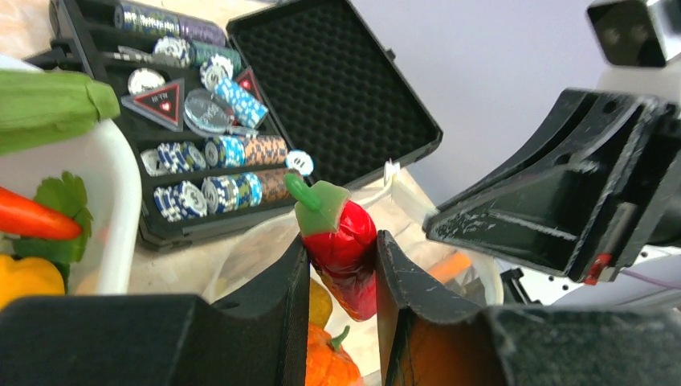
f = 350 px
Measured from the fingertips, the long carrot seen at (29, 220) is 22.6 centimetres away.
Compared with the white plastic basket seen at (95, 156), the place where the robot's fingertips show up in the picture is lower.
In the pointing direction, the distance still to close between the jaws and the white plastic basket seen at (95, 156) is 8.1 centimetres.
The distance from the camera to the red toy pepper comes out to 11.7 centimetres.
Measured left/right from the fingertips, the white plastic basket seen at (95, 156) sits 16.3 centimetres left.
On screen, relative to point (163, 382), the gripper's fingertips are higher.
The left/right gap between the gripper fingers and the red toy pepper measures 0.3 centimetres left.
